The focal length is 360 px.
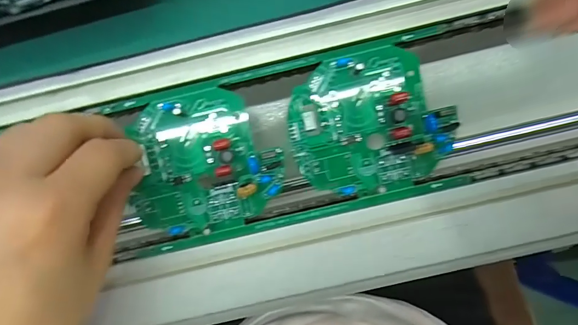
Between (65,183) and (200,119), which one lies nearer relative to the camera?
(65,183)

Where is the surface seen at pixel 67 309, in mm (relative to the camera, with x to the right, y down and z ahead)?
(-90, 60, 142)

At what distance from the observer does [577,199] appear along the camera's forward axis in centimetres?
21.4

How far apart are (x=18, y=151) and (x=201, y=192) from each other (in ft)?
0.323

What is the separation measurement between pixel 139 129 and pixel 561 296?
3.085 feet

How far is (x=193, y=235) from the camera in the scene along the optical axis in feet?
0.723

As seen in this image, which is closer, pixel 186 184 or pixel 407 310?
pixel 186 184

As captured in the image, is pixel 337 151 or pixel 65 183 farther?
pixel 337 151

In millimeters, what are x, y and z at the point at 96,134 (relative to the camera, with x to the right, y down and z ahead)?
(-96, -14, 176)

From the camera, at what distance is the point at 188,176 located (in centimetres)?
21.5

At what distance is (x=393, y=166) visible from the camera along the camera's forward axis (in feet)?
0.723

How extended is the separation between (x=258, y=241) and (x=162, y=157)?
77 millimetres

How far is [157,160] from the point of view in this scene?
0.214m

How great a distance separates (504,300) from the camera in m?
0.793

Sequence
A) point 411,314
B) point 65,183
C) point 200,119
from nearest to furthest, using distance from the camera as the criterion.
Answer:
point 65,183 < point 200,119 < point 411,314

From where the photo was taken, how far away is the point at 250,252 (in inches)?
8.35

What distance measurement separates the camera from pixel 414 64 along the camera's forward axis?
0.214 m

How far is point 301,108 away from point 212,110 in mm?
53

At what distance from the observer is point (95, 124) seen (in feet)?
0.574

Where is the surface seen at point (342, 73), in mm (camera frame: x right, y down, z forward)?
(31, -53, 214)

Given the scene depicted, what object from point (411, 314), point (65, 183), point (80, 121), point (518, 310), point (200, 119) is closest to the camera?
point (65, 183)

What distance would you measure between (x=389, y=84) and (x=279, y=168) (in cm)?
8.2

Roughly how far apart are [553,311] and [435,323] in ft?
3.764
